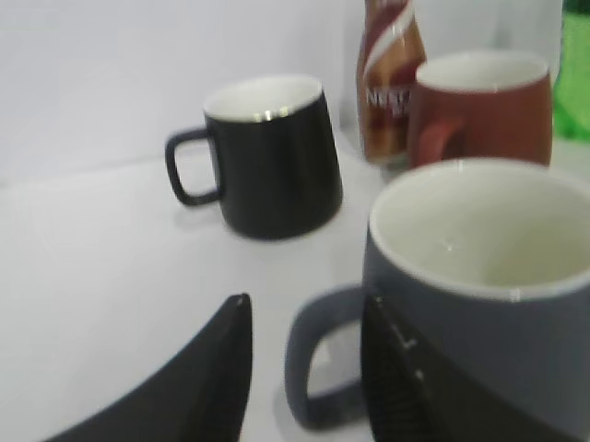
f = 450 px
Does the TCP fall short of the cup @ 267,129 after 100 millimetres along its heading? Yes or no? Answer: Yes.
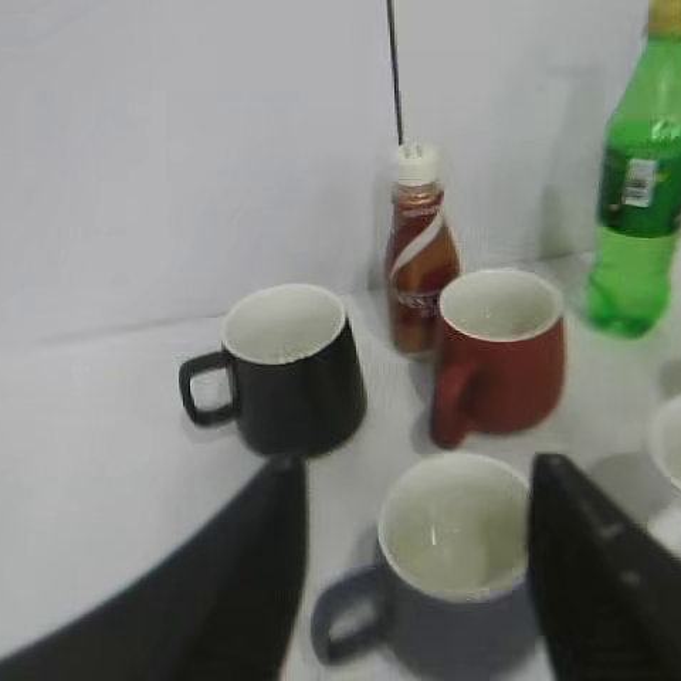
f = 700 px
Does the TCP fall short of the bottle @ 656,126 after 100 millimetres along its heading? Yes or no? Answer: Yes.
